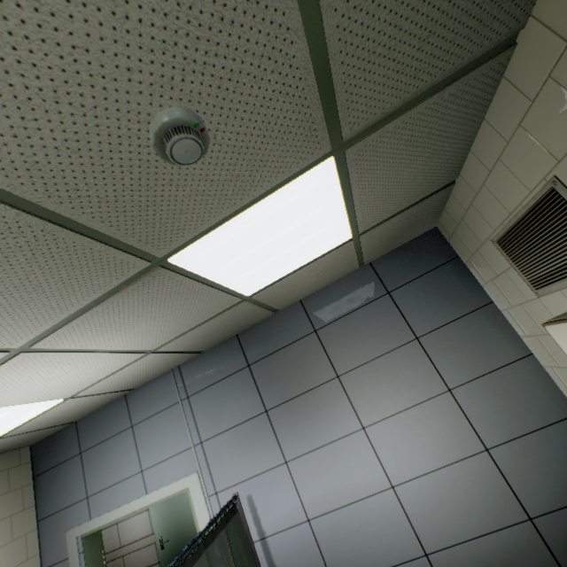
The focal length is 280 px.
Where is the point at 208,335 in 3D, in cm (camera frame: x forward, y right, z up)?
(278, -73, -51)

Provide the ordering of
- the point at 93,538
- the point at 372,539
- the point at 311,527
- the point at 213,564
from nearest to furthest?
1. the point at 213,564
2. the point at 372,539
3. the point at 311,527
4. the point at 93,538

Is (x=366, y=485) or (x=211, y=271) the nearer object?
(x=211, y=271)

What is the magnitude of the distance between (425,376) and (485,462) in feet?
2.41

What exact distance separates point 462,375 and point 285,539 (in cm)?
215

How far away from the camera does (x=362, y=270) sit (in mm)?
2895

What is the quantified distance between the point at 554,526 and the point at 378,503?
1204mm

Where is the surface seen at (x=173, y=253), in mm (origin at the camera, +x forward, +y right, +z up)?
(1426, -555, 149)

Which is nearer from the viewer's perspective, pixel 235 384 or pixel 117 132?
pixel 117 132

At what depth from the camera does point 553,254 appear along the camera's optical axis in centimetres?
153

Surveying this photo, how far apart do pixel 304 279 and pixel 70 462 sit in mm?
3695

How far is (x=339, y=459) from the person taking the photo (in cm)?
257

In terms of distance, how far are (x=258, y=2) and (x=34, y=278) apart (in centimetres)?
126

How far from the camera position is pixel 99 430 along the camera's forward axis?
3445mm

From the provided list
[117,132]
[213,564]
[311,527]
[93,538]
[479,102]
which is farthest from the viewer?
[93,538]

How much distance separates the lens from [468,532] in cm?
218

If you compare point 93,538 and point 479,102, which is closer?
point 479,102

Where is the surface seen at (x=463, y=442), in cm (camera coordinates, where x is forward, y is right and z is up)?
(232, 147, -130)

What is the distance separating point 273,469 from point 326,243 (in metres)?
2.23

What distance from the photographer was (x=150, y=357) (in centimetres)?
263

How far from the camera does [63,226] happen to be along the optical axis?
39.8 inches

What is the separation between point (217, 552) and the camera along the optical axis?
203 cm

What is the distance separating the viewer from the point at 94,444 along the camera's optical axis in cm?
342
